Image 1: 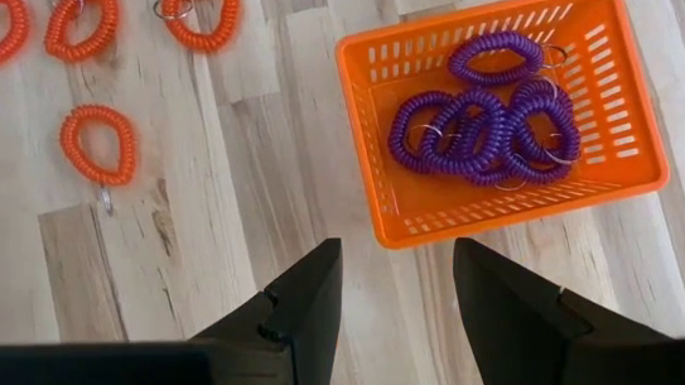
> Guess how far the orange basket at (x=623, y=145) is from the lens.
roughly 0.22 m
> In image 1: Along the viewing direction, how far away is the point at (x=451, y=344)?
roughly 0.26 m
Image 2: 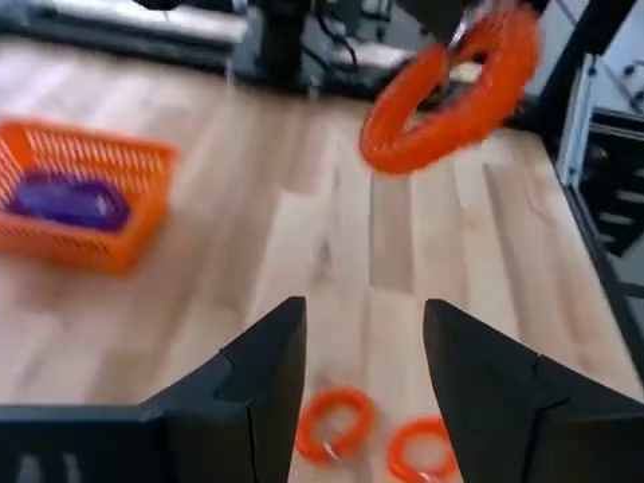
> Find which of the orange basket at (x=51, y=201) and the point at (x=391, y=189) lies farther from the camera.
the point at (x=391, y=189)
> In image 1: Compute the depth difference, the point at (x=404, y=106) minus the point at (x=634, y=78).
roughly 0.05 m
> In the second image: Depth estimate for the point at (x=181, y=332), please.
roughly 0.32 m
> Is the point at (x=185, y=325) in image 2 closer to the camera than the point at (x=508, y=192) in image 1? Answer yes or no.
no
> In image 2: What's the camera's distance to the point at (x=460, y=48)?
roughly 0.12 m
